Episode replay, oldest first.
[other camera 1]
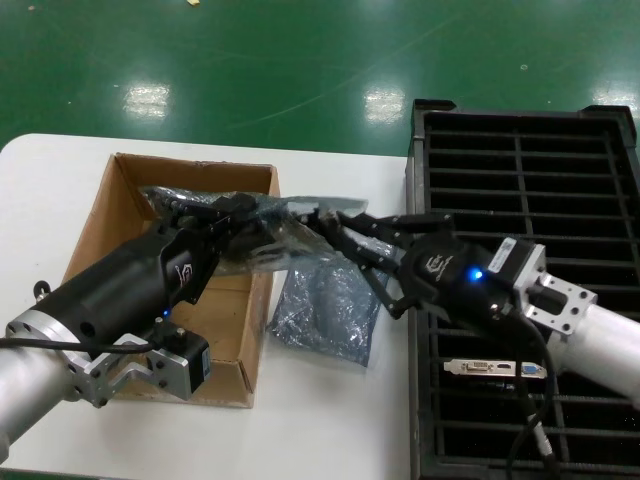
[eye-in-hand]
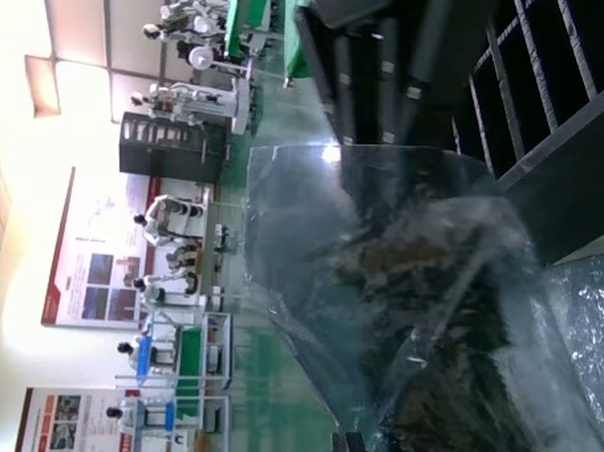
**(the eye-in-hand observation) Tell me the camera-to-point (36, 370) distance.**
649 centimeters.

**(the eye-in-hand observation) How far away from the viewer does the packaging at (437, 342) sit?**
17 centimeters.

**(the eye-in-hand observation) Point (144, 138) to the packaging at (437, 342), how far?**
751 centimeters.

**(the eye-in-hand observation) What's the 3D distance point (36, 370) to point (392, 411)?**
736 centimeters.

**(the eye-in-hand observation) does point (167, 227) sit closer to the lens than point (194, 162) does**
Yes.

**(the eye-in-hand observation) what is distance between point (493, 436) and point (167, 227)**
608 centimeters.

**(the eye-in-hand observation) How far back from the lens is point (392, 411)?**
17 centimeters.

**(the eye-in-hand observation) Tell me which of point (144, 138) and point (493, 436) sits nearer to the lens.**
Point (493, 436).

